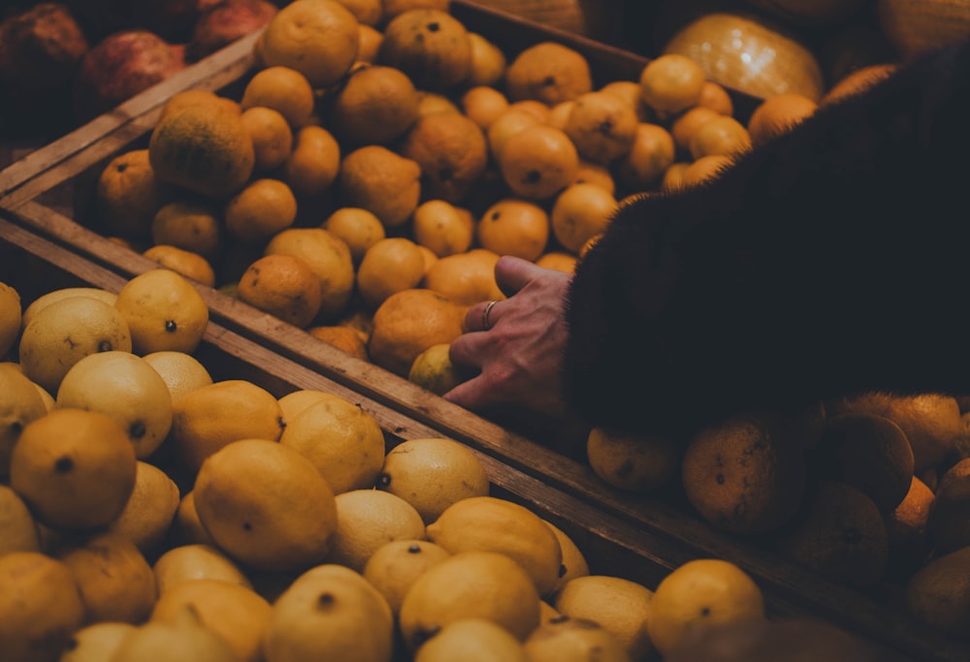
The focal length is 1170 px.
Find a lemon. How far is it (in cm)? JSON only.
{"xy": [266, 505], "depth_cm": 66.5}
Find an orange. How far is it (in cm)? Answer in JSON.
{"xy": [744, 474], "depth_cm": 77.6}
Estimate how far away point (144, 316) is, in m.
0.873
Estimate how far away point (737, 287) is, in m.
0.758
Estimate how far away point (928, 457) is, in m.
0.937
